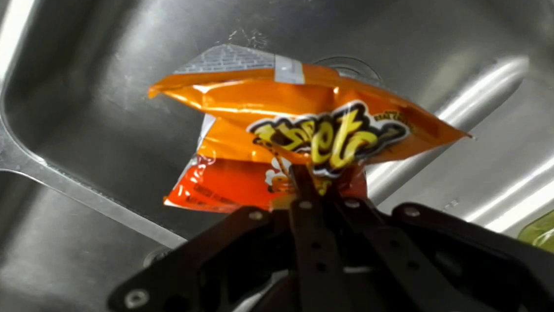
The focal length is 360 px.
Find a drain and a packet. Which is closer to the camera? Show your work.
Drain: pixel (348, 64), depth ≈ 40.7 cm
Packet: pixel (293, 115), depth ≈ 13.4 cm
Compare the depths: 13.4 < 40.7
Closer: packet
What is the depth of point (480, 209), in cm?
41.3
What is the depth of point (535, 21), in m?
0.32
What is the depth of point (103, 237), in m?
0.56
